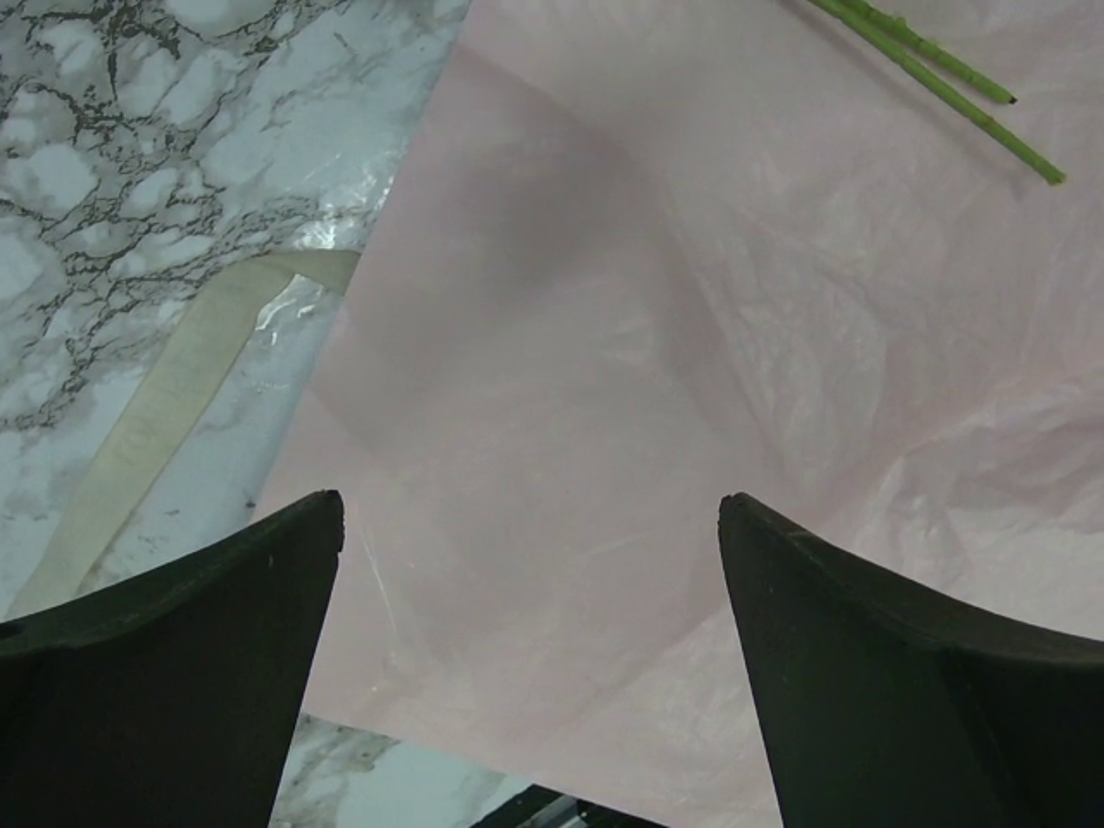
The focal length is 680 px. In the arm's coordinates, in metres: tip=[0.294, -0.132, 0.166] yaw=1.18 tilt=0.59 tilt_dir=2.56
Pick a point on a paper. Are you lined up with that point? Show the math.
Paper: at (692, 259)
Where the gripper would land: (498, 365)
Offset right in the picture ≈ 0.084 m
Offset up in the picture ≈ 0.043 m
Picture right, in the arm's axes = (cos(yaw), sin(yaw)) = (cos(1.18), sin(1.18)) = (0.381, 0.925)
Picture up, in the arm's axes = (-sin(yaw), cos(yaw)) = (-0.925, 0.381)
Move = offset right × picture right + offset up × picture up = 0.084 × (0.381, 0.925) + 0.043 × (-0.925, 0.381) = (-0.008, 0.094) m
Goal = tip + move = (0.294, -0.132) + (-0.008, 0.094) = (0.286, -0.038) m
Length of the move = √((-0.008)² + 0.094²) = 0.094 m
Lined up (within 0.02 m)? 0.094 ≥ 0.02, so no
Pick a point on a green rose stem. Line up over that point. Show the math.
Green rose stem: at (984, 121)
Where the gripper would land: (498, 365)
Offset right in the picture ≈ 0.208 m
Offset up in the picture ≈ 0.100 m
Picture right, in the arm's axes = (cos(yaw), sin(yaw)) = (cos(1.18), sin(1.18)) = (0.381, 0.925)
Picture up, in the arm's axes = (-sin(yaw), cos(yaw)) = (-0.925, 0.381)
Move = offset right × picture right + offset up × picture up = 0.208 × (0.381, 0.925) + 0.100 × (-0.925, 0.381) = (-0.013, 0.230) m
Goal = tip + move = (0.294, -0.132) + (-0.013, 0.230) = (0.281, 0.098) m
Length of the move = √((-0.013)² + 0.230²) = 0.230 m
Already lined up (within 0.02 m)? 0.230 ≥ 0.02, so no
